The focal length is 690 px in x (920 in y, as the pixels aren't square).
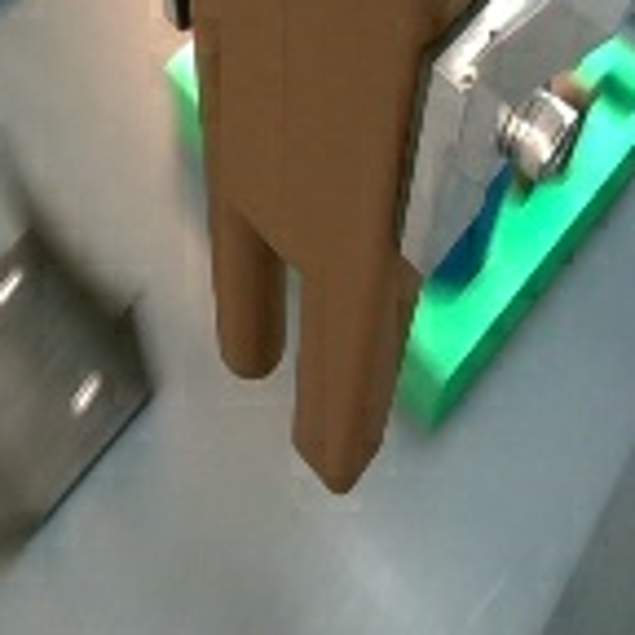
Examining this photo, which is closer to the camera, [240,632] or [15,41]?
[240,632]

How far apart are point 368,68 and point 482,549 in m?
0.292

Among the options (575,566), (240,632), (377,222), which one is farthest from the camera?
(575,566)

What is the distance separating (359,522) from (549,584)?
9.7 centimetres

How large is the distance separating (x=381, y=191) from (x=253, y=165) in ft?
0.131

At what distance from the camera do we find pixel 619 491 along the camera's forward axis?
1.215 feet

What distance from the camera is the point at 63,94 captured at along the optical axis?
1.561 ft

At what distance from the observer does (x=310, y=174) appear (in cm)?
14.0

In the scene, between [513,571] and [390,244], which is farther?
[513,571]

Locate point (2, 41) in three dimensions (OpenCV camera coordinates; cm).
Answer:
(-23.9, -15.6, 49.5)

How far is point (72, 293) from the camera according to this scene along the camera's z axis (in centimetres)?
39.0

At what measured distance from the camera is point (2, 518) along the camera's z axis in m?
0.331

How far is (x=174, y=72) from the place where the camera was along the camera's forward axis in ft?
1.392

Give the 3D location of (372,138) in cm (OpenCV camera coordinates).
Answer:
(1.0, -2.3, 11.9)

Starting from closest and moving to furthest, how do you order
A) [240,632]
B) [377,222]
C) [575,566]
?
[377,222], [240,632], [575,566]

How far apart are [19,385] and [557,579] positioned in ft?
0.968

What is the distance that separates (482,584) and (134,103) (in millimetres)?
323

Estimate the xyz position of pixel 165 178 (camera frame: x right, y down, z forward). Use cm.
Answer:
(-10.2, -7.0, 45.1)

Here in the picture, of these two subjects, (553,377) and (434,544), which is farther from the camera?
(553,377)

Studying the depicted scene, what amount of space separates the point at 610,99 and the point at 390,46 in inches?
15.73

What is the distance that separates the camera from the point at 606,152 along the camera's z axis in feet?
1.353

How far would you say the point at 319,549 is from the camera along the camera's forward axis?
361 millimetres

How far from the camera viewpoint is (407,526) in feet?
1.208
